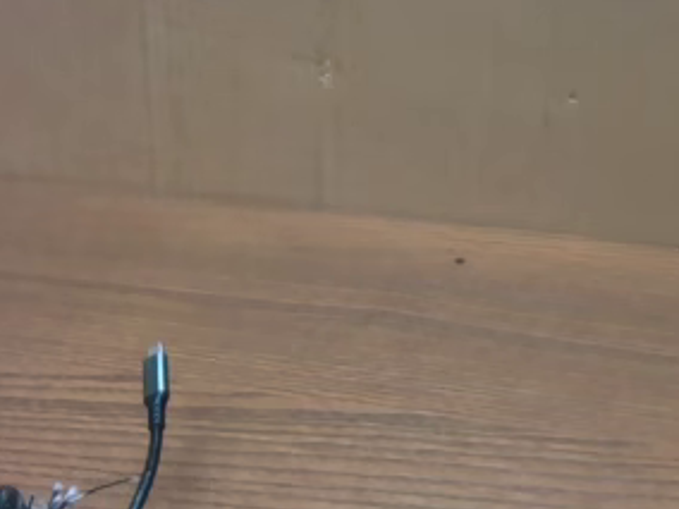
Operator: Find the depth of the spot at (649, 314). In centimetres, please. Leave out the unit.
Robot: 49.4
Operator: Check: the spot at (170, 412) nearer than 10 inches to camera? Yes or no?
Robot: No
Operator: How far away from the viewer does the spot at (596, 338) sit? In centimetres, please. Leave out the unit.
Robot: 47.1
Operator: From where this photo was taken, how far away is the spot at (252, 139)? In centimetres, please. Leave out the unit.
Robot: 65.0
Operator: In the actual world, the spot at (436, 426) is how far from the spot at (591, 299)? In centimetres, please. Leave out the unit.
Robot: 17.9
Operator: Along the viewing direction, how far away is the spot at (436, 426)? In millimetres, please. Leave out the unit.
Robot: 398
